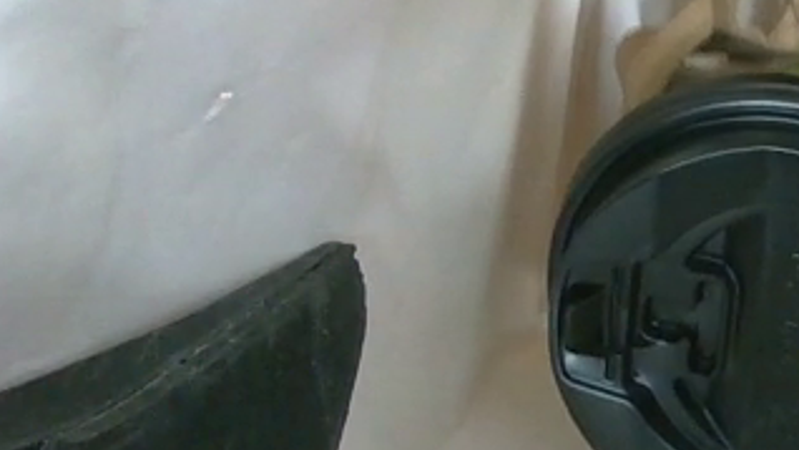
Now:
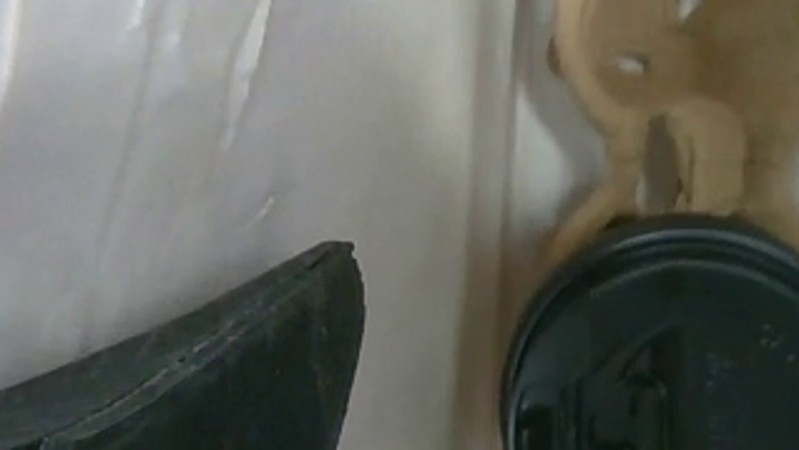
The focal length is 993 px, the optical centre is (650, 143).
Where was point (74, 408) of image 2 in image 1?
on the gripper
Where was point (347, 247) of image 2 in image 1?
on the gripper
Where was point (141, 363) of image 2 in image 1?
on the gripper
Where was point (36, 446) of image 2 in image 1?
on the gripper
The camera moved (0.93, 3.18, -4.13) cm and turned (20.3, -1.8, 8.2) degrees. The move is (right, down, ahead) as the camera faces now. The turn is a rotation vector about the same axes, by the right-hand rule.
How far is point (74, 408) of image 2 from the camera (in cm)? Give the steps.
In image 1: it moves with the camera, so can't triangulate
Depth: about 8.4 cm
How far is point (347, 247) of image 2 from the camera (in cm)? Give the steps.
In image 1: it moves with the camera, so can't triangulate
Depth: about 14.6 cm
